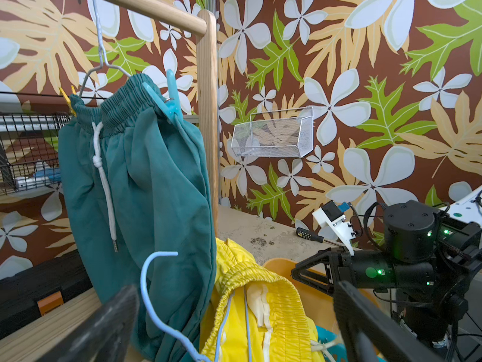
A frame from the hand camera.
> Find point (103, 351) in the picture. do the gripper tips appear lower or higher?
In the picture, the gripper tips appear higher than point (103, 351).
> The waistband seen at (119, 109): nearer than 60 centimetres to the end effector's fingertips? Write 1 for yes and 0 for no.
1
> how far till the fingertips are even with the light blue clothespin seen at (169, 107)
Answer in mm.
151 millimetres forward.
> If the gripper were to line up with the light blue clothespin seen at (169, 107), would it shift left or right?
Pretty sure it's left.
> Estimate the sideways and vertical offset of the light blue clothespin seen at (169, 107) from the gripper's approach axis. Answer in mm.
The gripper should go 69 millimetres left and 56 millimetres up.
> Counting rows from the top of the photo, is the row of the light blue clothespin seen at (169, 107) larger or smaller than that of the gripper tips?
The row number is smaller for the light blue clothespin seen at (169, 107).
